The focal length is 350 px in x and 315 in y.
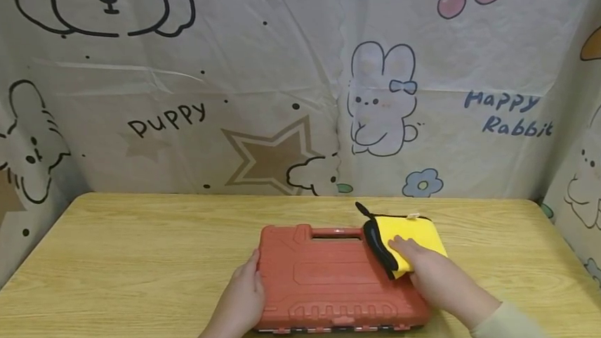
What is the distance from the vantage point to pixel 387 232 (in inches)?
23.25

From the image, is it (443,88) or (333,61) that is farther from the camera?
(443,88)

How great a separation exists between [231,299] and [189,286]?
0.481ft

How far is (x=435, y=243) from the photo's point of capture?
59.3 centimetres

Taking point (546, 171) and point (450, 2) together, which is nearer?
point (450, 2)

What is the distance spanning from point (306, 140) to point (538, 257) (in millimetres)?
520

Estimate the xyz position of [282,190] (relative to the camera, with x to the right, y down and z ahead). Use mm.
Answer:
(-37, 51, 764)

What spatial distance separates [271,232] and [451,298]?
1.027ft

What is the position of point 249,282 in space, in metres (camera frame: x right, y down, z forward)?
(-0.070, 0.176, 0.504)

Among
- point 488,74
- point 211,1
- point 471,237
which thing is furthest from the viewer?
point 471,237

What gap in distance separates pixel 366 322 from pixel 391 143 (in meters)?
0.379

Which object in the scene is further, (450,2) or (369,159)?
(369,159)

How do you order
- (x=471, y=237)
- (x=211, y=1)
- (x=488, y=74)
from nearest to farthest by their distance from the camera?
(x=211, y=1) → (x=488, y=74) → (x=471, y=237)

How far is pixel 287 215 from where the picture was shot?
0.719m

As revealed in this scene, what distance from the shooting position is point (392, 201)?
2.498ft

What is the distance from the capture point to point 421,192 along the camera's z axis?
76.1 centimetres

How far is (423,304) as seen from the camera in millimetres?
510

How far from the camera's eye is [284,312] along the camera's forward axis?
1.644 feet

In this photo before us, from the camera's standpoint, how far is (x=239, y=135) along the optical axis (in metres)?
0.672

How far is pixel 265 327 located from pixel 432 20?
58.3cm

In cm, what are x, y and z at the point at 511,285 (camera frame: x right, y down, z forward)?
(37.9, 23.4, 59.2)

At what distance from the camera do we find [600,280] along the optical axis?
1.867 feet

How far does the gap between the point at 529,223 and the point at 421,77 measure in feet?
1.414
